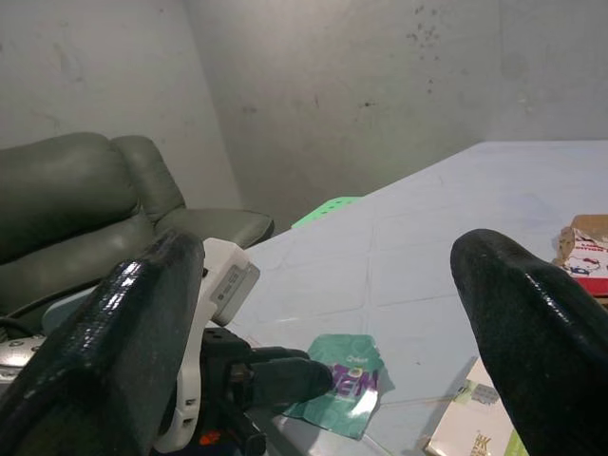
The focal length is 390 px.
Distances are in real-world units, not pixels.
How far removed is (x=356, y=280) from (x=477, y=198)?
0.882 ft

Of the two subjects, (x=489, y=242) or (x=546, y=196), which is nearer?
(x=489, y=242)

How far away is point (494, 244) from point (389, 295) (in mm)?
304

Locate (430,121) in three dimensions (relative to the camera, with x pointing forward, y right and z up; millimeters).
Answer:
(962, 332, 258)

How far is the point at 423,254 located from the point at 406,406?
21.5cm

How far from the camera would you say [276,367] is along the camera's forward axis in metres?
0.239

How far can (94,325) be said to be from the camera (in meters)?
0.060

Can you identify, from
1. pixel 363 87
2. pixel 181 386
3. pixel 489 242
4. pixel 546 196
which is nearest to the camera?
pixel 489 242

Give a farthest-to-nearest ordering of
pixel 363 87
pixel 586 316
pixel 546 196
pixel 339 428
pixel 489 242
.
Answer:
pixel 363 87 → pixel 546 196 → pixel 339 428 → pixel 489 242 → pixel 586 316

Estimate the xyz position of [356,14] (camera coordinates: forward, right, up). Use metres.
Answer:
(1.014, 0.154, 0.555)

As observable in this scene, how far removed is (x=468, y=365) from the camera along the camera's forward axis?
10.93 inches

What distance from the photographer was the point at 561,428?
6.4 cm

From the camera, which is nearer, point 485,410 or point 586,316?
point 586,316

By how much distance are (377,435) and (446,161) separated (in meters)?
0.691

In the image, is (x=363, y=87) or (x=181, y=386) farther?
(x=363, y=87)

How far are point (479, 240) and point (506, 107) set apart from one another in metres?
0.909

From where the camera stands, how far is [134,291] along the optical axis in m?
0.068

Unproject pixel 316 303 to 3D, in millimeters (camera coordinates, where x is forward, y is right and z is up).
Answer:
(394, 18, -82)

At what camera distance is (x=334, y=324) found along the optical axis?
0.355m

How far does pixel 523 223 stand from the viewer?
0.457 m

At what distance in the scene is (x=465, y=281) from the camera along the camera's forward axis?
9.5 centimetres

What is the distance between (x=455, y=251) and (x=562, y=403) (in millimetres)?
45

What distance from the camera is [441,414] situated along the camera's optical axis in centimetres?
24.6
